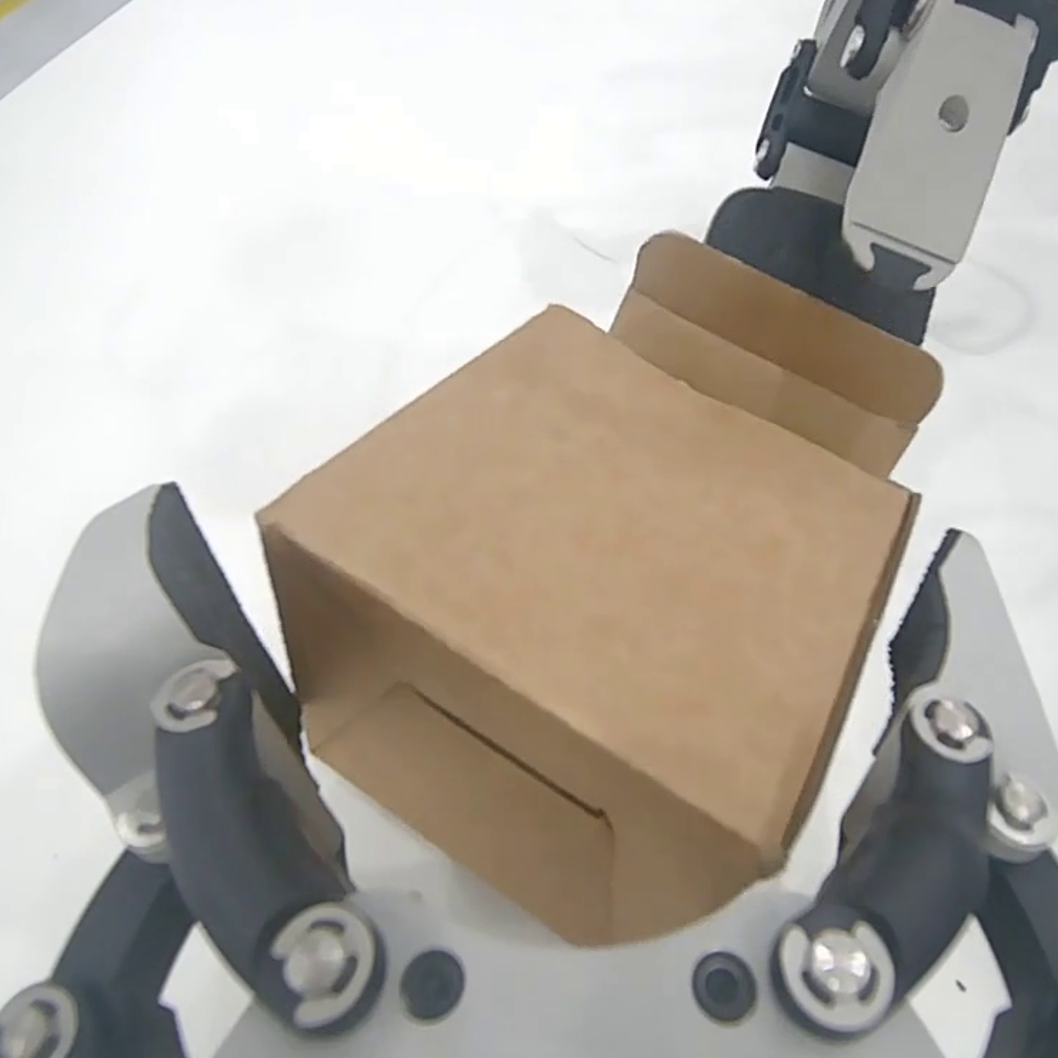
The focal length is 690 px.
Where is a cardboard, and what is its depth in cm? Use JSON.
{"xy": [581, 604], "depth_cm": 8.9}
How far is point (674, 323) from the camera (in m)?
0.13
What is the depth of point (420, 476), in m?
0.10
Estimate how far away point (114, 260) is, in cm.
25.1
